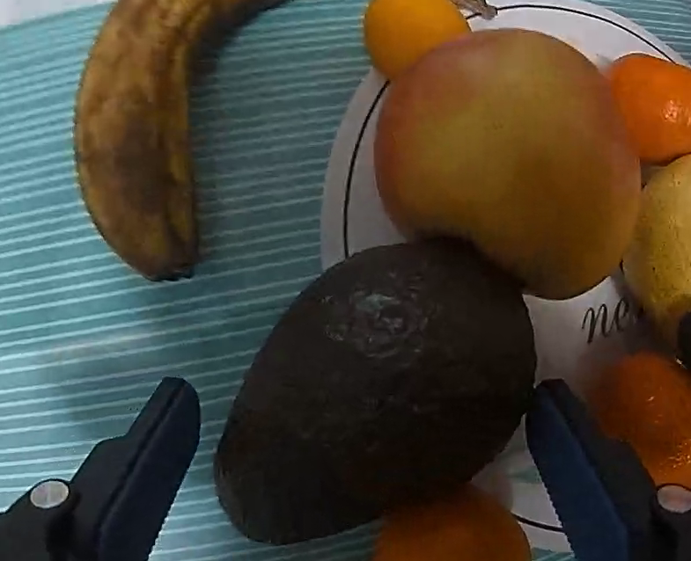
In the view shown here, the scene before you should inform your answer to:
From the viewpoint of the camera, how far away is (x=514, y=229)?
0.338ft

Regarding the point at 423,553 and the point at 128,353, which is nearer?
the point at 423,553

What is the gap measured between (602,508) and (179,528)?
0.11m

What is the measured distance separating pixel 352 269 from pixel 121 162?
6.2cm

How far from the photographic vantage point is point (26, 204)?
0.14 metres

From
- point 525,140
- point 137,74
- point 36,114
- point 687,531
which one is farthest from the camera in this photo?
point 36,114

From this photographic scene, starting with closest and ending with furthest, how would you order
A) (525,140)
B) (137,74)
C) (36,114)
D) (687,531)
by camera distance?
1. (687,531)
2. (525,140)
3. (137,74)
4. (36,114)

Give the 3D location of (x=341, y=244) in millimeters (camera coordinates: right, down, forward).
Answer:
(-1, -10, 151)

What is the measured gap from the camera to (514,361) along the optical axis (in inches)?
4.06

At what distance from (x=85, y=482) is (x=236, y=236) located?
0.278 feet

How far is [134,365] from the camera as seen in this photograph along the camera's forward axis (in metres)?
0.14

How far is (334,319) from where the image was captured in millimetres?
100

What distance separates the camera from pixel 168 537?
0.13 meters

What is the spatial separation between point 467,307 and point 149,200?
7.6 cm

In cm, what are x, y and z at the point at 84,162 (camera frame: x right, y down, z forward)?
(-6.5, -2.8, 12.1)

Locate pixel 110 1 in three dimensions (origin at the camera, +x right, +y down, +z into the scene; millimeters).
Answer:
(-80, -93, 153)

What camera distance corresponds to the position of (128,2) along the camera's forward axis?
12.3cm

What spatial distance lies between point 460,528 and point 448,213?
0.07 m

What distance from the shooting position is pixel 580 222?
0.10 meters

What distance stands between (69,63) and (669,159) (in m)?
0.19

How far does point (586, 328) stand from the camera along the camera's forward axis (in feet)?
0.52

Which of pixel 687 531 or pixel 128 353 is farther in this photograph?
pixel 128 353
